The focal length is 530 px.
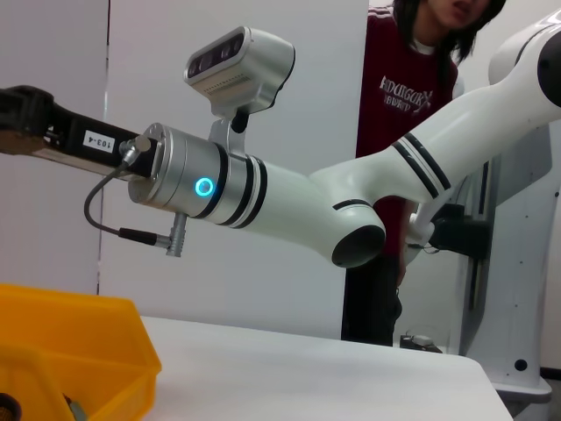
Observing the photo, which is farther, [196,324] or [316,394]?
[196,324]

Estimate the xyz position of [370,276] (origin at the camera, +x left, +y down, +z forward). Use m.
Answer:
(-0.249, 0.167, 1.397)

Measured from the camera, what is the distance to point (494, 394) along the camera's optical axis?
65.8cm

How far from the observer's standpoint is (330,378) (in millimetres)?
664

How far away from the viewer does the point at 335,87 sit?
0.818m

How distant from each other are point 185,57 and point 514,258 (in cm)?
153.4

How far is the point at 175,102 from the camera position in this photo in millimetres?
847

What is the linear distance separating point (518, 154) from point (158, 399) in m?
1.715

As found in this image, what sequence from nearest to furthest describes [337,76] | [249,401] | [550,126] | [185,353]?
1. [249,401]
2. [185,353]
3. [337,76]
4. [550,126]

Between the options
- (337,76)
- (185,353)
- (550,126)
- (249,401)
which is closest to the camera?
(249,401)

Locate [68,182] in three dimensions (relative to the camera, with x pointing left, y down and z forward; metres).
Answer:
(0.302, -0.044, 0.789)

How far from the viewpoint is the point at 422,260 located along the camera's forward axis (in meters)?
2.561

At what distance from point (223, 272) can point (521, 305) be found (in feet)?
4.850

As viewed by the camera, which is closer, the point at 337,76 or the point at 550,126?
the point at 337,76

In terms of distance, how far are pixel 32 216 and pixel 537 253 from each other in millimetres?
1733

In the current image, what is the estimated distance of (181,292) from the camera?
865 mm

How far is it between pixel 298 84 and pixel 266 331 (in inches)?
15.15

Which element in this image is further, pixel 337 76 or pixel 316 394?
pixel 337 76

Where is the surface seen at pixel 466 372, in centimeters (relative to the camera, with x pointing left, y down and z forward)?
(-25.6, 21.3, 72.1)

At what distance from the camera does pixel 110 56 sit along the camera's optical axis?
851mm

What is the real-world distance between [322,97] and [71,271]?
0.469 metres

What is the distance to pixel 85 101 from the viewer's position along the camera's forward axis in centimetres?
80.2

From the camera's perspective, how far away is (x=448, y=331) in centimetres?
233.4
